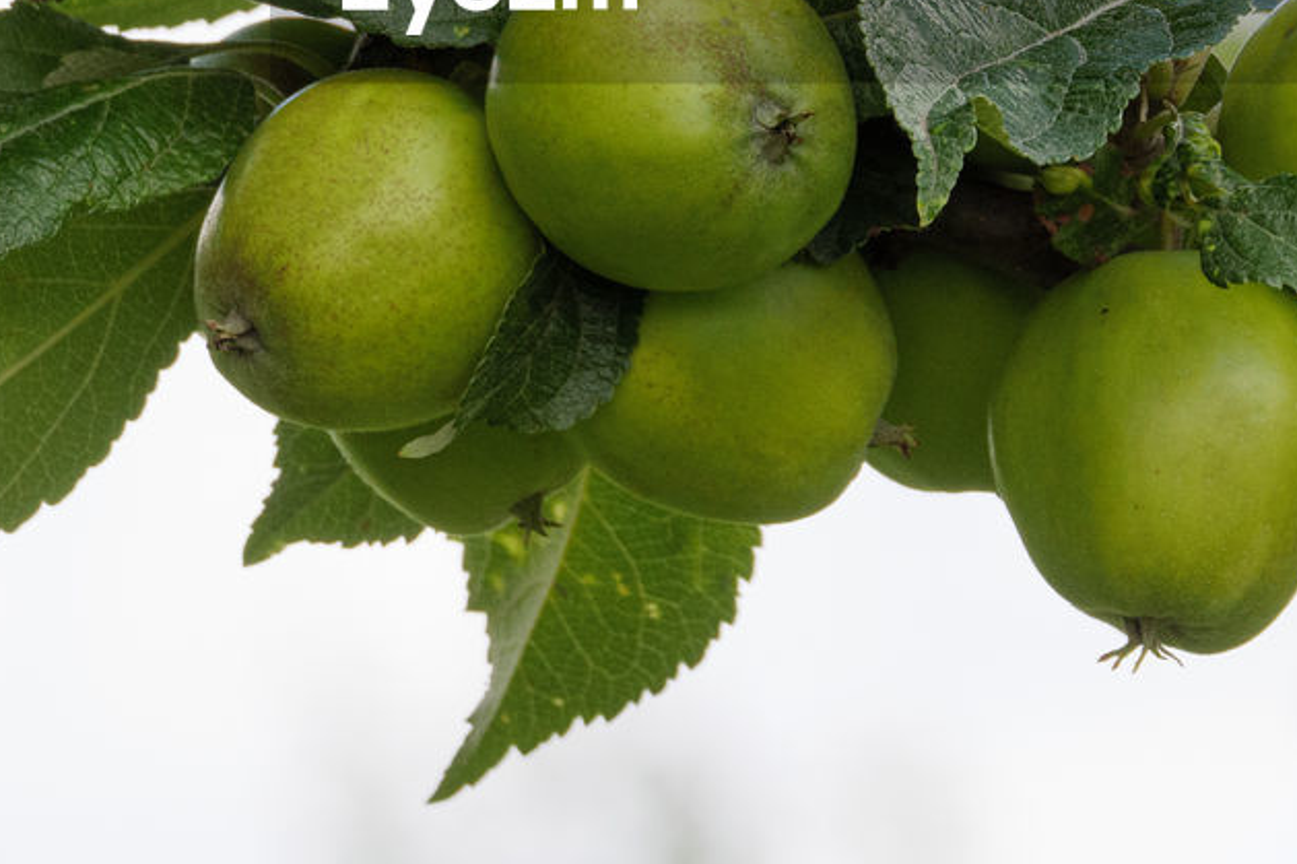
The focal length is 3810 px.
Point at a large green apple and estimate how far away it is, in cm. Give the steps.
Position in the image: (1174, 450)
Opposite edges: (1131, 258), (1215, 650)
Size in the image = sqrt((1215 - 1131)^2 + (650 - 258)^2) = 401 px
Real size: about 5.9 cm
Depth = focal length * real size / size in the image = 3810 * 5.9 / 401 = 56.1 cm
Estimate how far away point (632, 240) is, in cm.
54.6
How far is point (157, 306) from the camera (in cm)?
64.1
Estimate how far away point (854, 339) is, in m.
0.577
